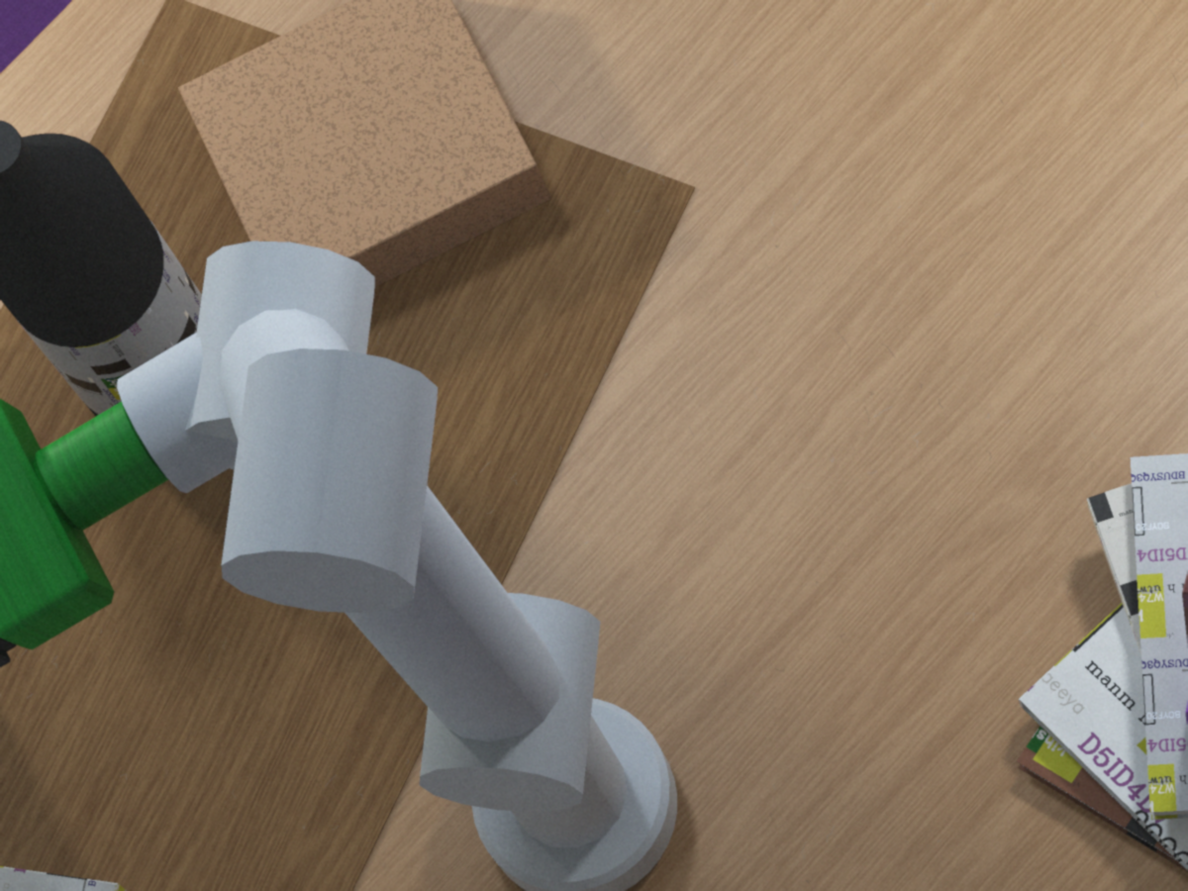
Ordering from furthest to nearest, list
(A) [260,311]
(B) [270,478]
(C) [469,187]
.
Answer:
1. (C) [469,187]
2. (A) [260,311]
3. (B) [270,478]

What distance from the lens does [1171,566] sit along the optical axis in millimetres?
2027

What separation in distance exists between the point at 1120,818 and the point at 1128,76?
429 millimetres

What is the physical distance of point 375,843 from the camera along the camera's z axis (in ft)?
6.925

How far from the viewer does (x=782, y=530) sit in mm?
2133

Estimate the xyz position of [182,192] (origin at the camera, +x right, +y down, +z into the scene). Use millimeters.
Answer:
(-237, -146, 2266)

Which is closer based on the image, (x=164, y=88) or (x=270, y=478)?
(x=270, y=478)

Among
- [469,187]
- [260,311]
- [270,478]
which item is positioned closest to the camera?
[270,478]

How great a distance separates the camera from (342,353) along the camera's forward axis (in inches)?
63.12

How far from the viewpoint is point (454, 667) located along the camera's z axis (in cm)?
176.9

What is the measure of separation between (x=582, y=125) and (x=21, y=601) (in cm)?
55.5

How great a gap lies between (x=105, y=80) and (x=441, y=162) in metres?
0.236

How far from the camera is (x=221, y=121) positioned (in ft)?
7.296

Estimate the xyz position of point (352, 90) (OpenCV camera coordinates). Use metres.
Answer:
(-0.136, -0.200, 2.216)

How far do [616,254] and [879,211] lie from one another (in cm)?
14.9

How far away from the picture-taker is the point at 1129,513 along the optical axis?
2.057 m

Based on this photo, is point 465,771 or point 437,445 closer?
point 465,771

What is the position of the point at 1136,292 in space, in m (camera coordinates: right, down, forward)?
(0.295, -0.083, 2.146)

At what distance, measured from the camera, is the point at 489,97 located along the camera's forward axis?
86.61 inches

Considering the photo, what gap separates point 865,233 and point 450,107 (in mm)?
242

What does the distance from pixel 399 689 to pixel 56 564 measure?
35.8 cm

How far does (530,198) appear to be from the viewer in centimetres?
221.2
